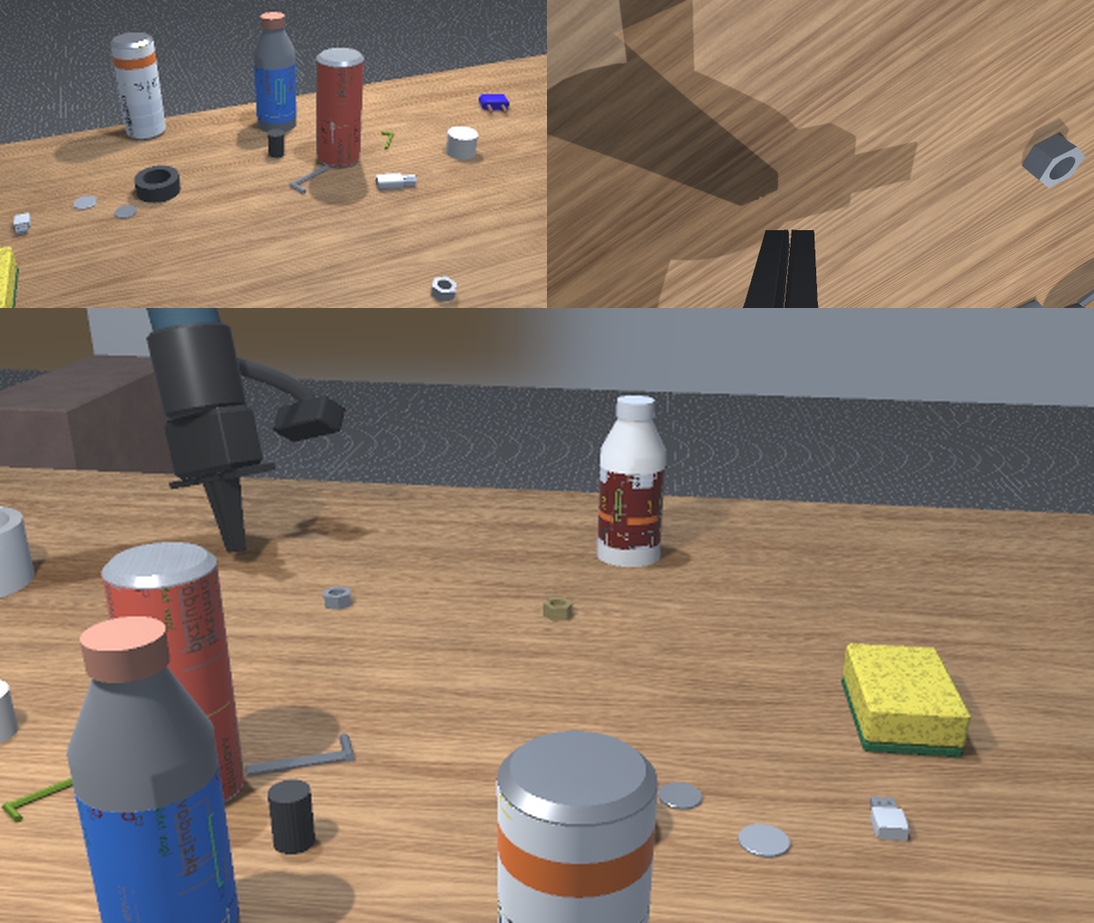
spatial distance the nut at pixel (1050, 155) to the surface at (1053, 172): 1.7 centimetres
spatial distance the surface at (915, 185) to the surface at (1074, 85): 7.2 centimetres
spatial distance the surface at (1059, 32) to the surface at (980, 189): 7.0 centimetres
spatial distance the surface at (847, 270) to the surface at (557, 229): 11.3 centimetres
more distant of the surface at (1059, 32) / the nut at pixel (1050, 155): the nut at pixel (1050, 155)
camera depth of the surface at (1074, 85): 13.6 centimetres
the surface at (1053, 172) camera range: 15.6 centimetres
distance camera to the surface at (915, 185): 14.2 centimetres
